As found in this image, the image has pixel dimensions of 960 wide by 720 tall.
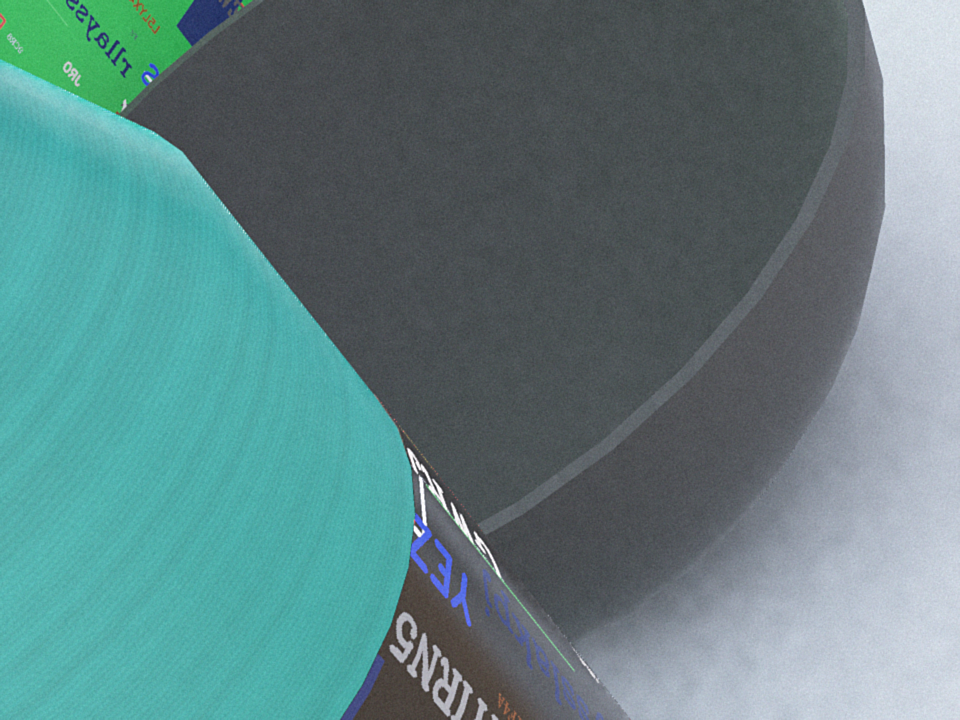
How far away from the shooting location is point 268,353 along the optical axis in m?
0.214

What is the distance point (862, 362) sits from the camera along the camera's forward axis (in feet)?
1.434

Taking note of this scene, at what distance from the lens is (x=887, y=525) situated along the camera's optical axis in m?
0.408

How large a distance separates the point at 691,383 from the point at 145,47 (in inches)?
8.81

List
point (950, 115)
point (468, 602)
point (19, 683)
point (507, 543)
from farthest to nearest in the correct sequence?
1. point (950, 115)
2. point (507, 543)
3. point (468, 602)
4. point (19, 683)

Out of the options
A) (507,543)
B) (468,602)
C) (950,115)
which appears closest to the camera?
(468,602)

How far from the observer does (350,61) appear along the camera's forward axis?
49.7 centimetres

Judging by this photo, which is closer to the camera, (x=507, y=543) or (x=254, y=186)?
(x=507, y=543)

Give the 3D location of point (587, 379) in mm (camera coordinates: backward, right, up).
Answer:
(-466, 21, -4)

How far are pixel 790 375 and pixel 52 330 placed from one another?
0.190 m

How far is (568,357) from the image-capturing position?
47.3 cm

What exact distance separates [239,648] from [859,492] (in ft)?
0.741

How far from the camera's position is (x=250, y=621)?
20.8cm

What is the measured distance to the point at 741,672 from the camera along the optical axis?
15.82 inches

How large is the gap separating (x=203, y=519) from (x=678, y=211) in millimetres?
283

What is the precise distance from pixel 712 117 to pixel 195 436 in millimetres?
280

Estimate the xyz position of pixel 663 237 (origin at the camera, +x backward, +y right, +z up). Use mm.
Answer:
(-478, 36, 24)

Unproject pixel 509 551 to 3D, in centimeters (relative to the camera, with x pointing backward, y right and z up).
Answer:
(-35.2, 0.4, -2.8)

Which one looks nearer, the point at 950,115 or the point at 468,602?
the point at 468,602

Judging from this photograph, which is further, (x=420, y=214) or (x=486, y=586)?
(x=420, y=214)

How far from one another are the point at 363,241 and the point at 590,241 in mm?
49

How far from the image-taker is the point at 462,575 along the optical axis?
0.236 meters

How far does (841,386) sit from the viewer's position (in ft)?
1.429
